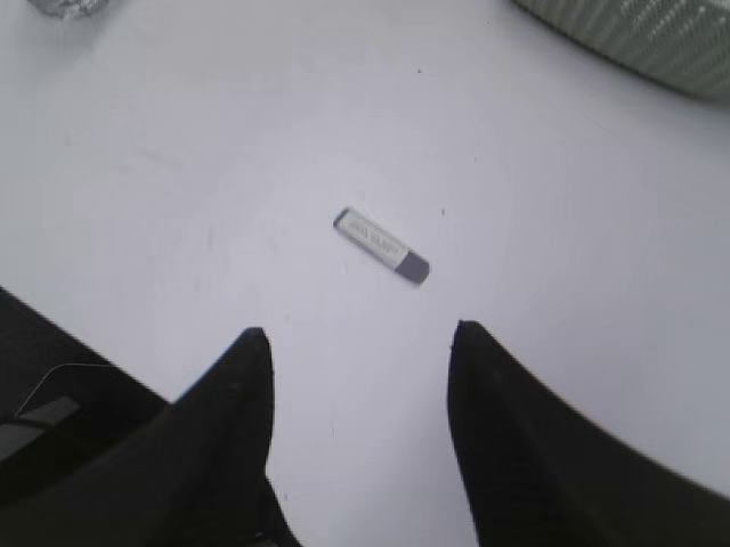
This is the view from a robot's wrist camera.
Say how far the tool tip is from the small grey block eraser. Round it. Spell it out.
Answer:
twenty-one centimetres
